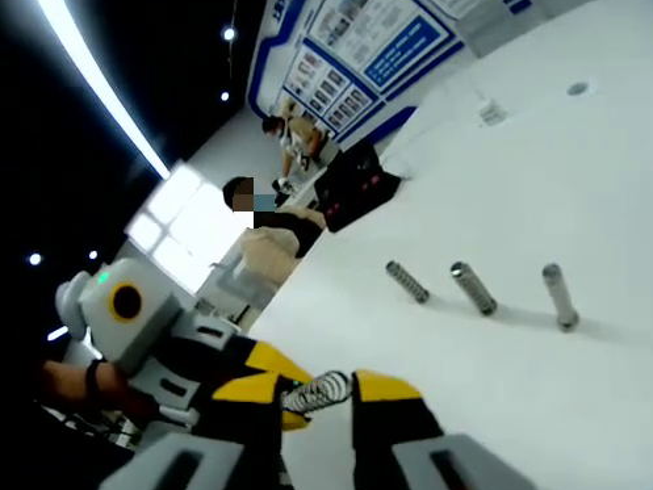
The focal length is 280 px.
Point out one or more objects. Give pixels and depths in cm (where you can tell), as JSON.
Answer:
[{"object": "pins", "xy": [472, 288], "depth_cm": 18.3}, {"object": "spring", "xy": [321, 396]}]

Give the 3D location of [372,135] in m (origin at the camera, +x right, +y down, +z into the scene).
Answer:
(0.589, -1.381, 3.280)

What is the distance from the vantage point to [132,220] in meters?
3.770

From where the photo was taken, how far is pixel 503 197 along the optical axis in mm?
265

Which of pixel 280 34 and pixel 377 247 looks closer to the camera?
pixel 377 247

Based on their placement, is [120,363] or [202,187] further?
[202,187]

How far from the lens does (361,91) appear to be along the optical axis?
267.8cm

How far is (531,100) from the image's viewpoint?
12.40 inches

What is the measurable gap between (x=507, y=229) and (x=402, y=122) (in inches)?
116.08

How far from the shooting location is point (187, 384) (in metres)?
0.140

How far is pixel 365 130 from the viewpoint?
3262mm

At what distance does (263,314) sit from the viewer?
725mm

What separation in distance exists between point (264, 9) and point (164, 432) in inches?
136.80

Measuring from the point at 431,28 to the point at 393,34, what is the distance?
14.80 inches

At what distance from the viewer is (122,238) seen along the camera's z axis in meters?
3.722

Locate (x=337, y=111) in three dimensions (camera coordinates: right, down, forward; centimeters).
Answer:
(14.2, -170.1, 321.6)

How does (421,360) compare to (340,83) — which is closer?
(421,360)

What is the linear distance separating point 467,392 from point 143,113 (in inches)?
156.06
